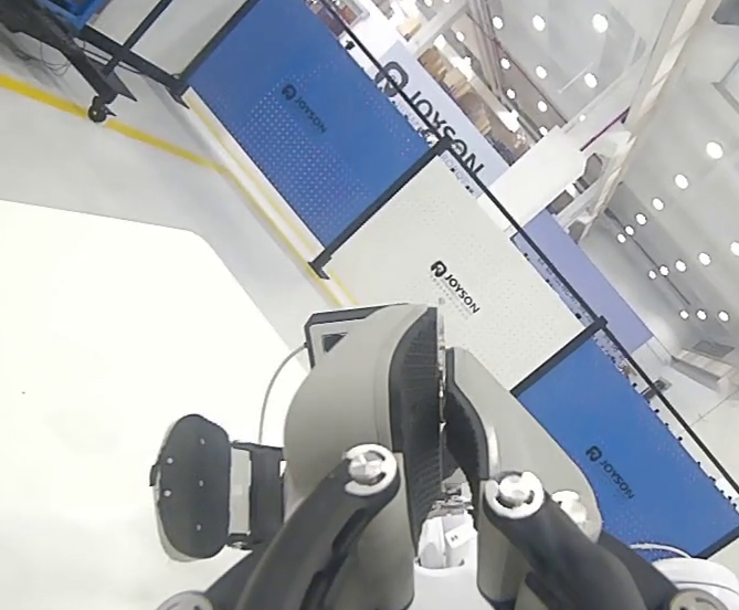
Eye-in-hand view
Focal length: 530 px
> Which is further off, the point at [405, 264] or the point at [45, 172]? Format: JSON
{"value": "point at [405, 264]"}
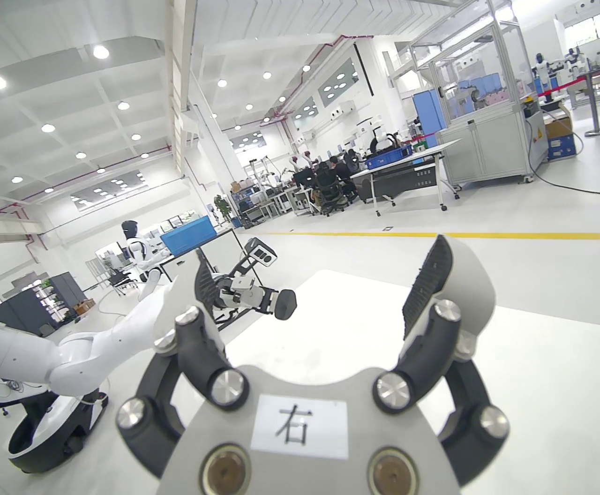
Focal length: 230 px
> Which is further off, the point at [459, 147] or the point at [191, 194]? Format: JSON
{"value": "point at [191, 194]"}
